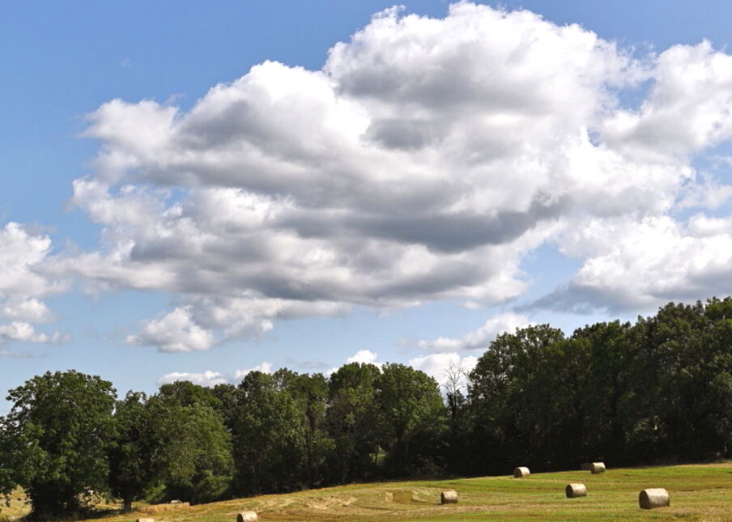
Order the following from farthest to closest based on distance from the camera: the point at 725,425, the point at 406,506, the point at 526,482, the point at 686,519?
the point at 725,425, the point at 526,482, the point at 406,506, the point at 686,519

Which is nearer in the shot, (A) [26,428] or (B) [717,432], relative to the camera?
(A) [26,428]

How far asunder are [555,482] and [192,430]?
38136mm

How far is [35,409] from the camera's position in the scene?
64.4 metres

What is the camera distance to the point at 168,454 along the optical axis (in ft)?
233

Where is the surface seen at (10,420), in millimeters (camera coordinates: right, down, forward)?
(-30129, 13520, 63973)

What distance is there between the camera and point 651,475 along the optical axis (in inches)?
2337

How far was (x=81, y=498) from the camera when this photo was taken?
69.9m

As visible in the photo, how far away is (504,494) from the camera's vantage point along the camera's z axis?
5262cm

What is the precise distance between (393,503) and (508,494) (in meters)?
7.98

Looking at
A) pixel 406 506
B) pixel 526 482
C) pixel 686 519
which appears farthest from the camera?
pixel 526 482

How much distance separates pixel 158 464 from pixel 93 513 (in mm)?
7253

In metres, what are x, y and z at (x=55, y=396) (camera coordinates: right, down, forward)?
(-26.67, 11.63, 64.94)

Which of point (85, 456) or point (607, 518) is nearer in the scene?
point (607, 518)

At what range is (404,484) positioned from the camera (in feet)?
254

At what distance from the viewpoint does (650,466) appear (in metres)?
73.9

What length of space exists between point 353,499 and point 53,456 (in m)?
25.7

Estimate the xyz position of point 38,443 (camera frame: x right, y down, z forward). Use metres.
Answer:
(-27.04, 15.12, 62.32)

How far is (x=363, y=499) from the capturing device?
57.4 meters

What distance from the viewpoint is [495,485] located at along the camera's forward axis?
6061cm

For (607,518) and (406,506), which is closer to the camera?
(607,518)

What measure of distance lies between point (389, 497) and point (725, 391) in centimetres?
3819

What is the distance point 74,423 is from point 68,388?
323cm
